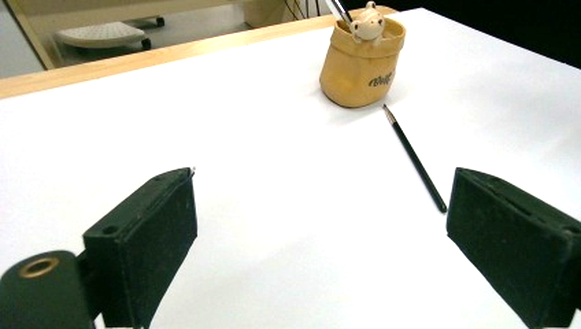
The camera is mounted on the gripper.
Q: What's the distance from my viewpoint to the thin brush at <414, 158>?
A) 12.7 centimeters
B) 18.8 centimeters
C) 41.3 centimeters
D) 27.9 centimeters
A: D
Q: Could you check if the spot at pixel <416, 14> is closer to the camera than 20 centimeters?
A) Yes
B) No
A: B
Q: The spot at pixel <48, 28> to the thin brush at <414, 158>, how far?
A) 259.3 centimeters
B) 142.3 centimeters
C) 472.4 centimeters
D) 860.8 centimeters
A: B
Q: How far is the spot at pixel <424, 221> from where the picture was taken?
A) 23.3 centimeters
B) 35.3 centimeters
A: A
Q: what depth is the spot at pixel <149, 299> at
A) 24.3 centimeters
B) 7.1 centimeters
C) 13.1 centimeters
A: B
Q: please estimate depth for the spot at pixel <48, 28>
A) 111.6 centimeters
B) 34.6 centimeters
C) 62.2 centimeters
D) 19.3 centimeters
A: A
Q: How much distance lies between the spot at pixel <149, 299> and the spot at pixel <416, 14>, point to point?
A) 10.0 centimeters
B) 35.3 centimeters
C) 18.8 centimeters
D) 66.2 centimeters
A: D
